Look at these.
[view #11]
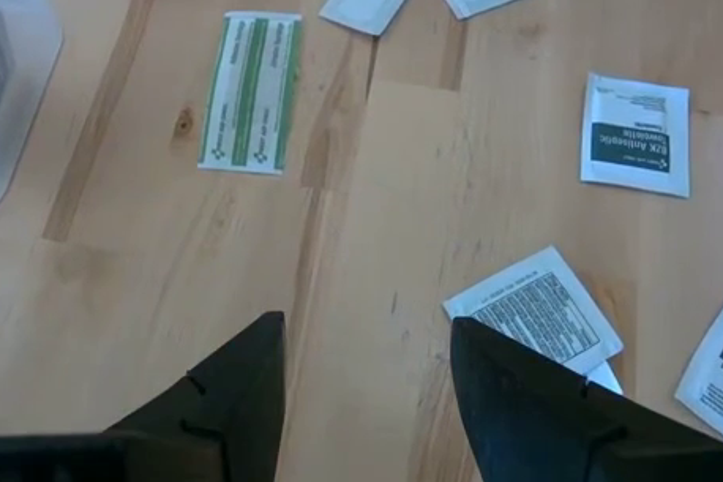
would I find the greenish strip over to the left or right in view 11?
Left
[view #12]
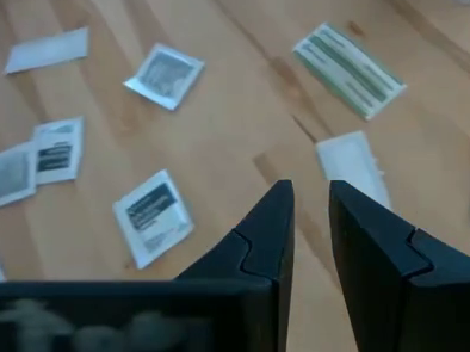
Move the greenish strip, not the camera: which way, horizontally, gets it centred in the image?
Left
